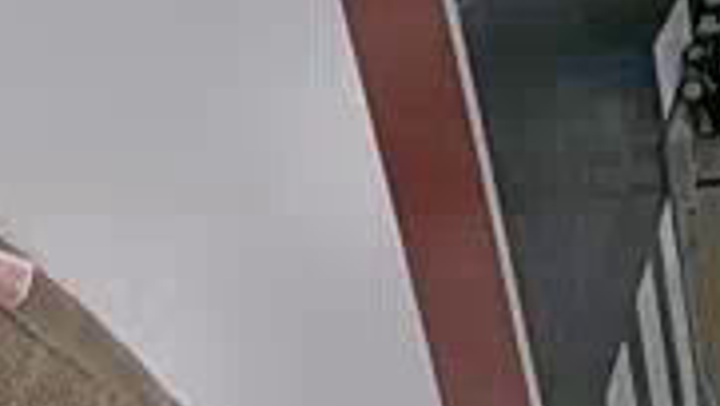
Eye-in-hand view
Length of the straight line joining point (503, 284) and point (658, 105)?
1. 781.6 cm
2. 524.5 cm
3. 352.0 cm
3
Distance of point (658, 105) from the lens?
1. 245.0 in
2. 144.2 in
1
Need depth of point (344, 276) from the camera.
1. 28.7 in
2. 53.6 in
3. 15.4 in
3
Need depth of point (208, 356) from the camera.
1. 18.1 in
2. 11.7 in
2
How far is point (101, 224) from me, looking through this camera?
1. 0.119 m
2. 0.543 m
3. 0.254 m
3
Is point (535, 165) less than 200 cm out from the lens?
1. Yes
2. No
2
